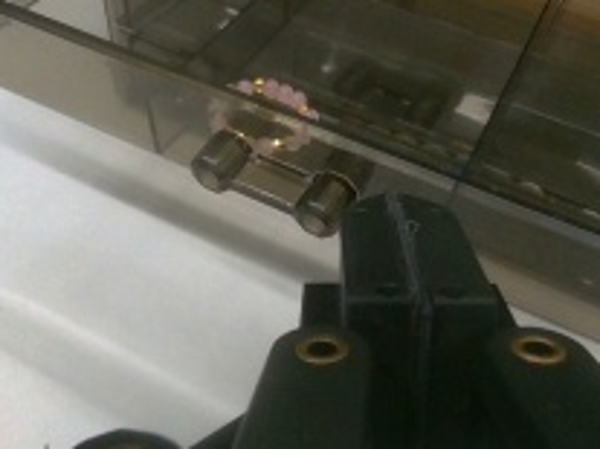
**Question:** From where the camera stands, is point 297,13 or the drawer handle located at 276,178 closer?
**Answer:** It's the drawer handle located at 276,178.

